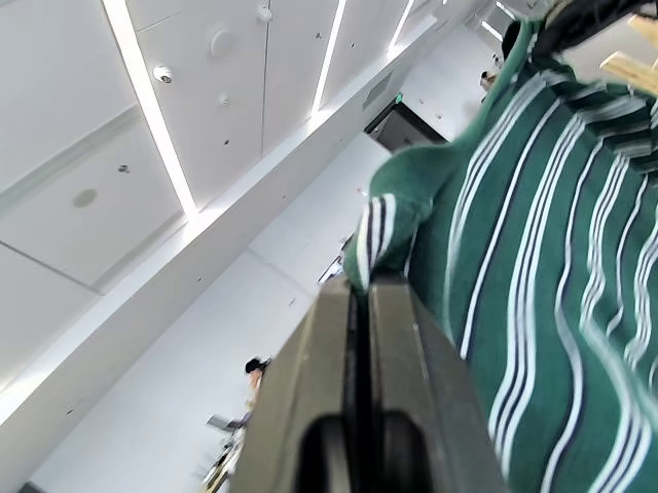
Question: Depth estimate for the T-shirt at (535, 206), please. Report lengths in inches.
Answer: 6.2 in

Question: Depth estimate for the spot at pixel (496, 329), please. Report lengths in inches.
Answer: 4.9 in

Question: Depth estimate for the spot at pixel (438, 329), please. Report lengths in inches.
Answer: 2.7 in

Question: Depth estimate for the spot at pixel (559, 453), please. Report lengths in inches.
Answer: 4.4 in

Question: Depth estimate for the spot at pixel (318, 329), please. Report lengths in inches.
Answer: 2.6 in

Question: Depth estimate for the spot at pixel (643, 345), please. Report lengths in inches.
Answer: 6.5 in

